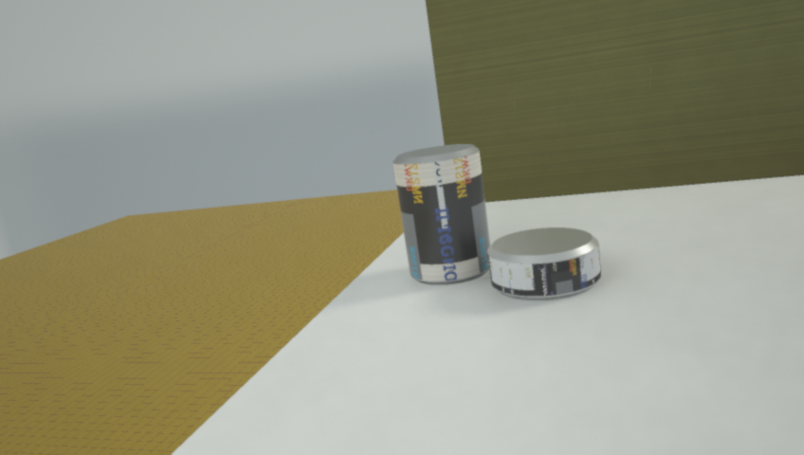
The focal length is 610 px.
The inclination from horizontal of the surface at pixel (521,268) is 90°.
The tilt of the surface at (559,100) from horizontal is 90°.
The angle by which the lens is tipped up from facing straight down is 77°.
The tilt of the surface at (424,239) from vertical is 0°.
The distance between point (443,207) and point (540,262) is 10 cm.
